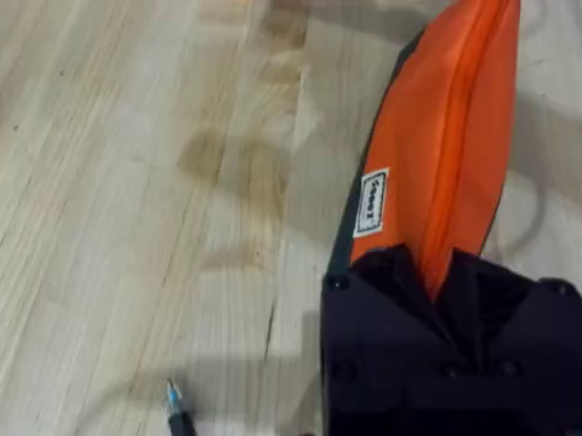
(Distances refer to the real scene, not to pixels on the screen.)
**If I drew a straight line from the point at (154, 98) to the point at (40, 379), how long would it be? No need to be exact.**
A straight line from the point at (154, 98) to the point at (40, 379) would be 19 centimeters long.

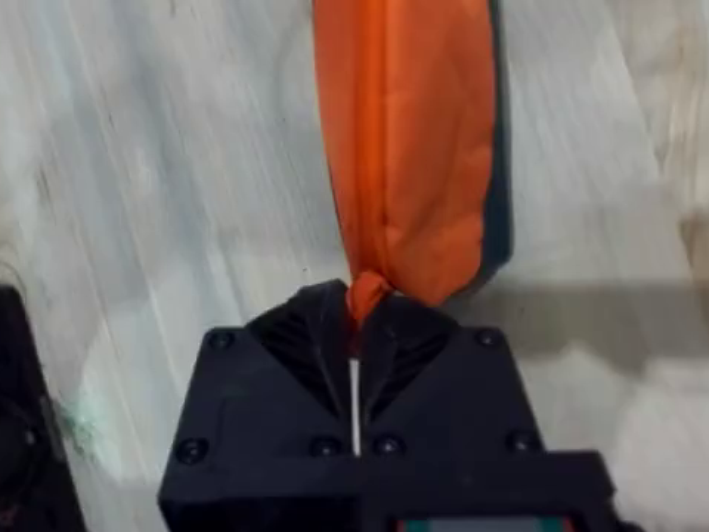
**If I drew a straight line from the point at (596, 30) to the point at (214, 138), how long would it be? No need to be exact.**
A straight line from the point at (596, 30) to the point at (214, 138) would be 20 centimeters long.

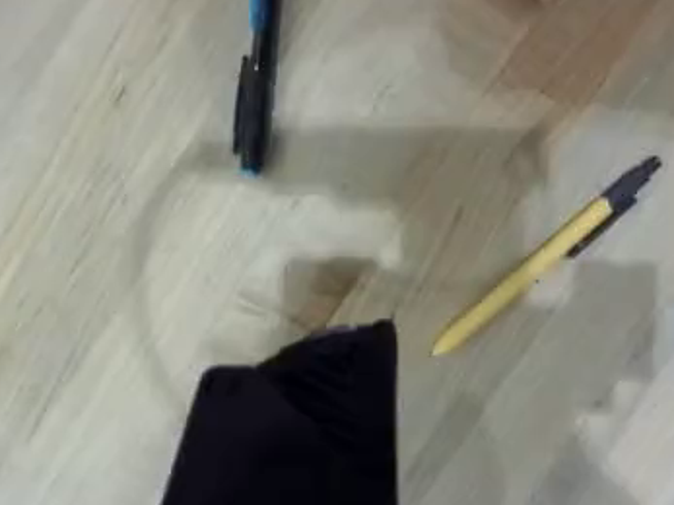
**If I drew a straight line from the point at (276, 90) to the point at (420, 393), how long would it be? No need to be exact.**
A straight line from the point at (276, 90) to the point at (420, 393) would be 17 centimeters long.

